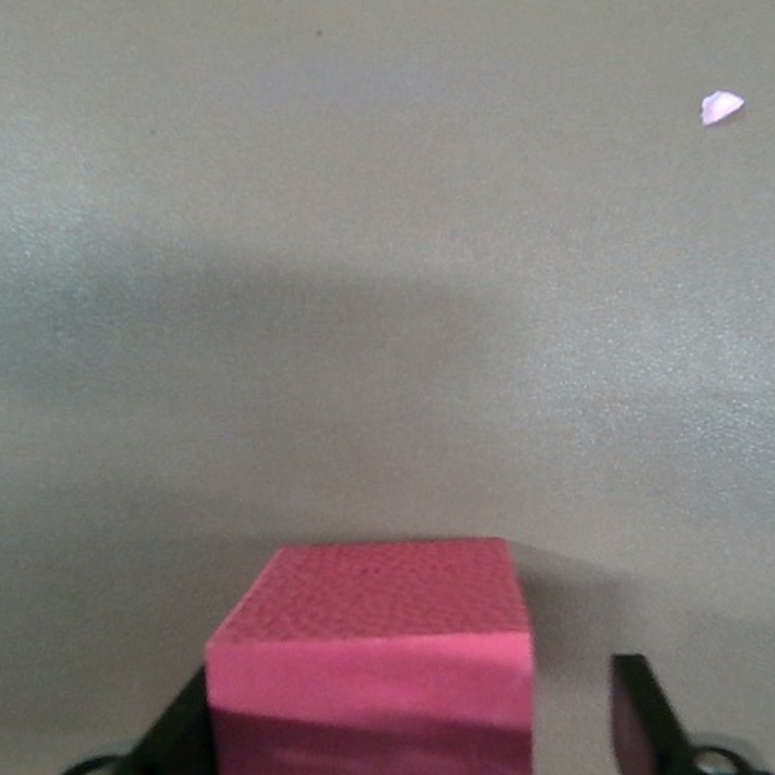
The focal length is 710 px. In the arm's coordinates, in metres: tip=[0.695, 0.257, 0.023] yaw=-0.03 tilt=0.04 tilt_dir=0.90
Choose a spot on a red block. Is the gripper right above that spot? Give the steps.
Red block: at (377, 702)
Where the gripper would land: (427, 671)
Error right in the image ≈ -0.007 m
Error up in the image ≈ 0.013 m, ignoring height (the point only appears below the landing spot because of the viewpoint)
Image right, in the arm's axes = (cos(yaw), sin(yaw)) = (cos(-0.03), sin(-0.03)) = (1.000, -0.030)
Image up, in the arm's axes = (-sin(yaw), cos(yaw)) = (0.030, 1.000)
Move = error right × image right + error up × image up = -0.007 × (1.000, -0.030) + 0.013 × (0.030, 1.000) = (-0.007, 0.013) m
New position = tip + move = (0.695, 0.257) + (-0.007, 0.013) = (0.688, 0.270) m
Length of the move = √((-0.007)² + 0.013²) = 0.015 m
Lined up (within 0.02 m)? 0.015 < 0.02, so yes
